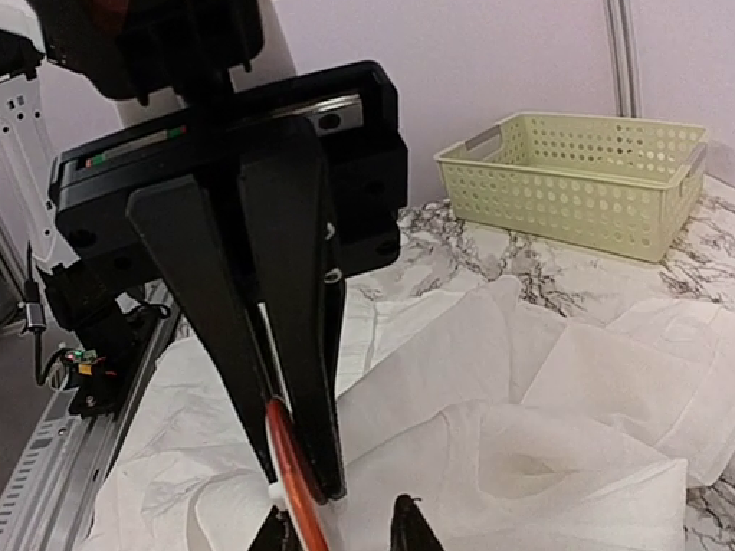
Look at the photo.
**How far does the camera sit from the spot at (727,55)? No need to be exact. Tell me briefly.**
In this image, the depth of the spot at (727,55) is roughly 44 centimeters.

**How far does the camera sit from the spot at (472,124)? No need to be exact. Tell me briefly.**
In this image, the depth of the spot at (472,124) is roughly 67 centimeters.

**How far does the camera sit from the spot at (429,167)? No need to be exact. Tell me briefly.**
In this image, the depth of the spot at (429,167) is roughly 69 centimeters.

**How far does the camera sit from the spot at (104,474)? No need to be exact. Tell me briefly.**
In this image, the depth of the spot at (104,474) is roughly 36 centimeters.

